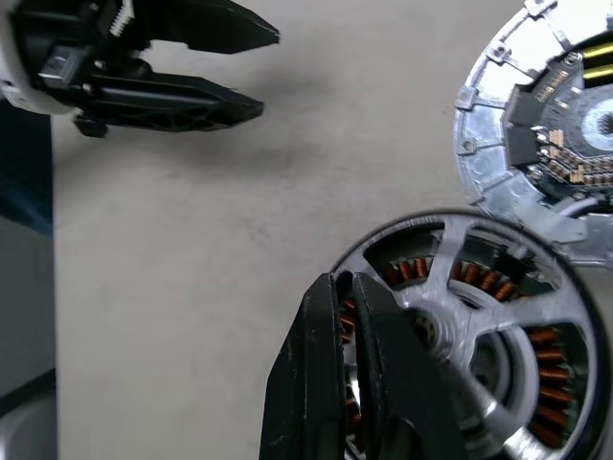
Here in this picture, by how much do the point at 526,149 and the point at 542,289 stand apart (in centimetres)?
5.4

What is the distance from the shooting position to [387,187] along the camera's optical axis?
18.9 cm

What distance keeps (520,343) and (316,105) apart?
7.15 inches

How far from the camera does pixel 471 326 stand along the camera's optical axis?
0.093 meters

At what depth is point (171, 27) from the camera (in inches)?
7.68

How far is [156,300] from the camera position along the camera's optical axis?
0.193 metres

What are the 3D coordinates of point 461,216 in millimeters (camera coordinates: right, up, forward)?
(45, 4, 107)

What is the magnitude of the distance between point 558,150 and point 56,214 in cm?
27.9

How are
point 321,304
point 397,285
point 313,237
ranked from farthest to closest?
point 313,237, point 397,285, point 321,304

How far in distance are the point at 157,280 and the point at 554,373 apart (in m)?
0.176

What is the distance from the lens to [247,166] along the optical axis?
0.223 meters

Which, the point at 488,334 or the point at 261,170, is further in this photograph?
the point at 261,170

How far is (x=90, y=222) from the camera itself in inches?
9.35

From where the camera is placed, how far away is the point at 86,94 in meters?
0.158

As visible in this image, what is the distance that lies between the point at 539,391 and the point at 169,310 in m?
0.158

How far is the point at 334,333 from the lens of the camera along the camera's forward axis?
73 mm

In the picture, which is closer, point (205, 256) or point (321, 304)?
point (321, 304)

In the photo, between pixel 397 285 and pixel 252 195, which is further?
pixel 252 195

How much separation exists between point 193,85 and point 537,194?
0.449ft

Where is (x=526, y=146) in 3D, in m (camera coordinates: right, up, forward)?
(0.074, 0.028, 0.124)

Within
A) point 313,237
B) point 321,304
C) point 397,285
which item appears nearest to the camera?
point 321,304

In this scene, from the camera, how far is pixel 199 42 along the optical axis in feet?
0.660

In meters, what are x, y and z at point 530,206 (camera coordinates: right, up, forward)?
(0.073, 0.008, 0.121)
